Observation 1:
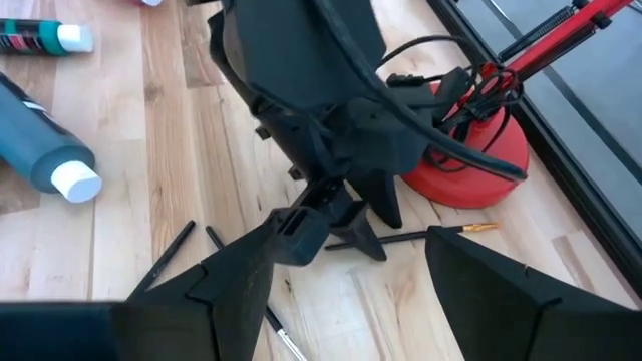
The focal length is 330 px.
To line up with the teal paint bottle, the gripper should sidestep left.
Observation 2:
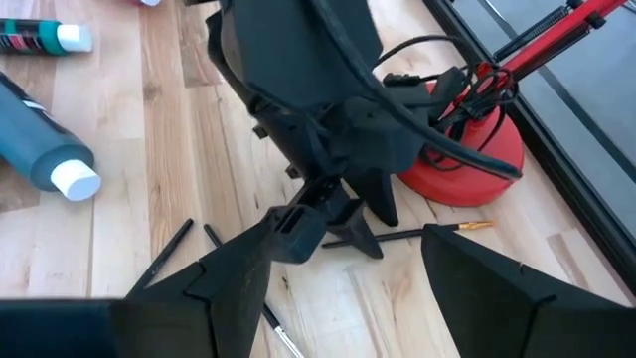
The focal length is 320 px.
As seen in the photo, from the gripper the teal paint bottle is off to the left.
